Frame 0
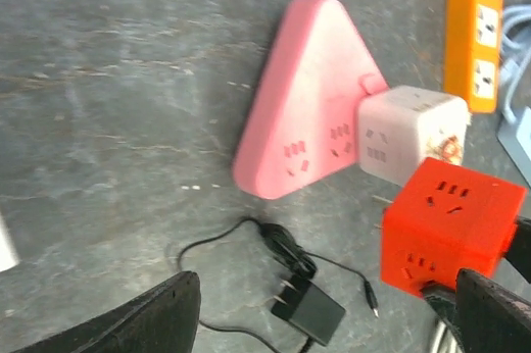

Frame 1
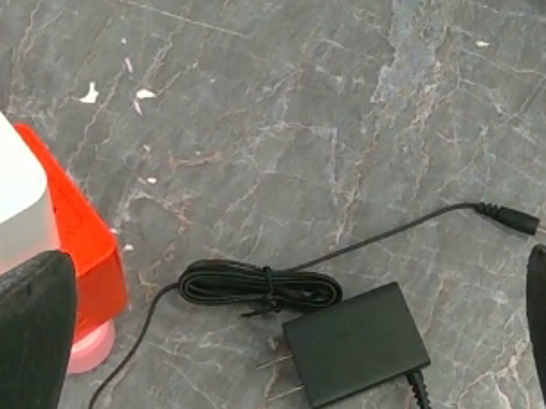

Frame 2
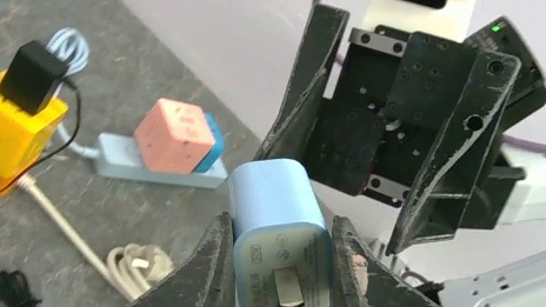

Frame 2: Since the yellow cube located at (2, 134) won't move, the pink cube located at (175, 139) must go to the left in the image to meet it.
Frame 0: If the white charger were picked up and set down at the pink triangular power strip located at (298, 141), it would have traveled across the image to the left.
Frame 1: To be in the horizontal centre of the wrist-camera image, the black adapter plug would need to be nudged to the left.
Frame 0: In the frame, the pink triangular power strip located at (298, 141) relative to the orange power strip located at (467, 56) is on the left.
